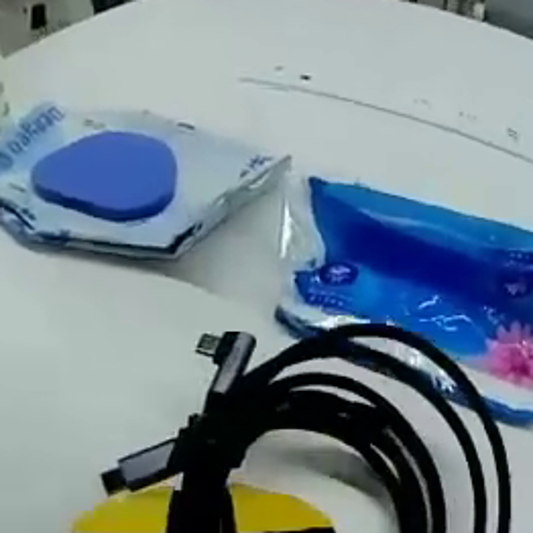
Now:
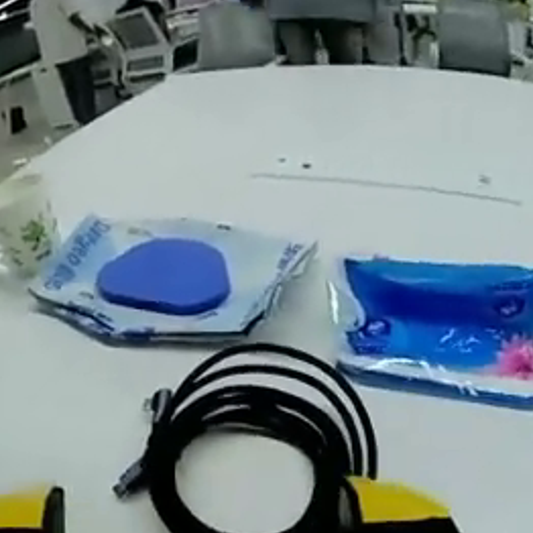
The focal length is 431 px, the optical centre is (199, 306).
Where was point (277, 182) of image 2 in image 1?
[267, 89]
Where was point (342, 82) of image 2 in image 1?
[367, 10]
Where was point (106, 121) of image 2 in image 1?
[106, 16]
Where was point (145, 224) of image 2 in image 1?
[100, 115]
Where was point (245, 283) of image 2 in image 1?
[191, 192]
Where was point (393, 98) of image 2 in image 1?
[423, 34]
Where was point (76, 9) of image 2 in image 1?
out of view
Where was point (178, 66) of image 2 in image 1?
out of view
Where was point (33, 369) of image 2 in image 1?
out of view
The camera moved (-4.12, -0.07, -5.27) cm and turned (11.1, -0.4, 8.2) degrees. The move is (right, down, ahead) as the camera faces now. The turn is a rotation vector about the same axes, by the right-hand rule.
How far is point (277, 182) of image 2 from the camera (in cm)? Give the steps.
In image 1: (267, 89)
Lens distortion: too large to triangulate
Depth ≈ 43.1 cm
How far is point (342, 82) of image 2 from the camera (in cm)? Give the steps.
In image 1: (367, 10)
Lens distortion: too large to triangulate
Depth ≈ 71.0 cm
